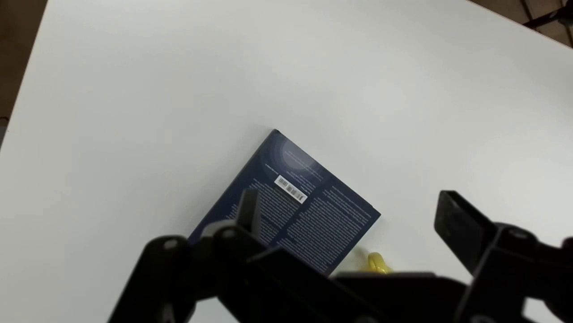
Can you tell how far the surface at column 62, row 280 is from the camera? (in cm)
54.9 cm

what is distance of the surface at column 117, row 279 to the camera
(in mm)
550 mm

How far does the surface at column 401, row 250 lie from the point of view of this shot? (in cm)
55.7 cm

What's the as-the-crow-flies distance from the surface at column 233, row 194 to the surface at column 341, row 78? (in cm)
24.8 cm

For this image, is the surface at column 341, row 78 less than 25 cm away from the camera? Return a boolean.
false

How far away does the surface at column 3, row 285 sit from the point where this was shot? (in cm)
54.8 cm

